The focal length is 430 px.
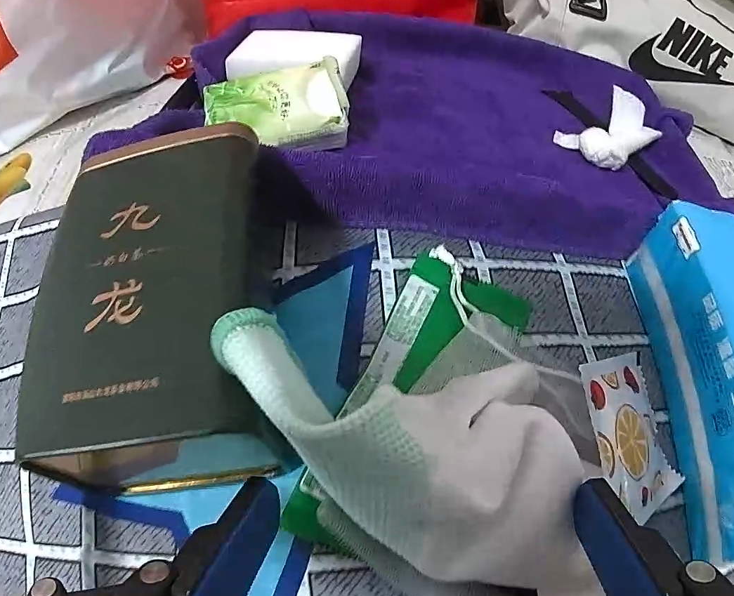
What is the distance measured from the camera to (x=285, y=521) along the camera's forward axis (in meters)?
0.131

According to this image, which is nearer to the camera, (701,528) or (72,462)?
(72,462)

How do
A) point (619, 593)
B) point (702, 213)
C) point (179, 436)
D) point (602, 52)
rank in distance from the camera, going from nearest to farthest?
point (619, 593) → point (179, 436) → point (702, 213) → point (602, 52)

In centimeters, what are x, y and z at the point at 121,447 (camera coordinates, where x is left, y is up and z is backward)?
(6.0, -3.3, -8.7)

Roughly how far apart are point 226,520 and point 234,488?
0.182 feet

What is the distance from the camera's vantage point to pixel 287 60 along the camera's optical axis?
241mm

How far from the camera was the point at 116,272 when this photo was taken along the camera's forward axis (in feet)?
0.369

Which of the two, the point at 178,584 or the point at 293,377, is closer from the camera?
the point at 178,584

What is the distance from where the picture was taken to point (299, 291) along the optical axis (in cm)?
18.2

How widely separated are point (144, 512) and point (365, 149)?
0.660 ft

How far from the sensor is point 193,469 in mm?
120

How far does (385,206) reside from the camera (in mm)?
189

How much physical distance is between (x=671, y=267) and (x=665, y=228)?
19 mm

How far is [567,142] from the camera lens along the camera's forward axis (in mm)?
248

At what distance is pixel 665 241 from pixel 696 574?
156 mm

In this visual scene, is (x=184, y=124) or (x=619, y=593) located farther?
(x=184, y=124)

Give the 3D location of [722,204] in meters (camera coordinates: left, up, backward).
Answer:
(-0.208, 0.068, -0.192)

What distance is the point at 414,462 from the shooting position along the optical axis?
0.085 meters

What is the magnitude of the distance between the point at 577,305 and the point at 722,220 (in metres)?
0.085

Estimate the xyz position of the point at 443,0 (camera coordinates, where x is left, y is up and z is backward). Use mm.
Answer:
(-51, 250, -291)

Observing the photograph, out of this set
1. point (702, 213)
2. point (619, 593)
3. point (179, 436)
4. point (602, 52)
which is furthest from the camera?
point (602, 52)

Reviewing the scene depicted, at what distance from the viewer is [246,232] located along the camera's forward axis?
0.426 ft

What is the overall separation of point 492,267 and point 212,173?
0.124 meters
